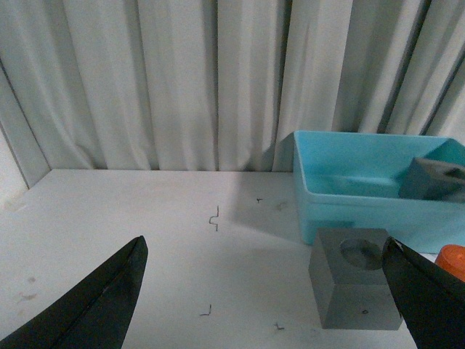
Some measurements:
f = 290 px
### What movement along the gripper's own three axes takes its tips to the orange cylinder?
The move is 24.4 centimetres to the right, 17.4 centimetres down and 16.3 centimetres forward.

### how far to strafe and how far to raise or lower to aim at the cube at <354, 299>
Go 12.4 centimetres to the right and 20.1 centimetres down.

